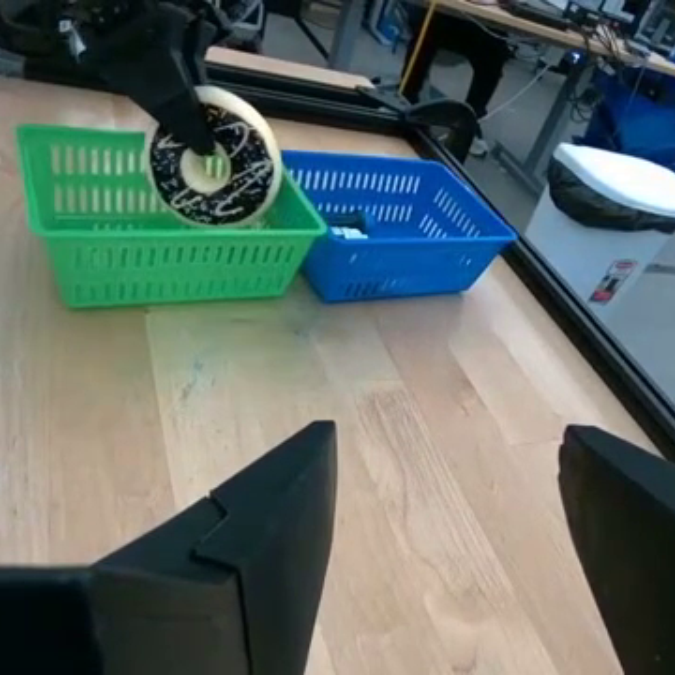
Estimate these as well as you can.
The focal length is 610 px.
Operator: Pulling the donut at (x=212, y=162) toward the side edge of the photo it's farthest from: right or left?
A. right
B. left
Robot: A
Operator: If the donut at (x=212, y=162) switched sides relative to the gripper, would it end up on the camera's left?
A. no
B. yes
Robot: A
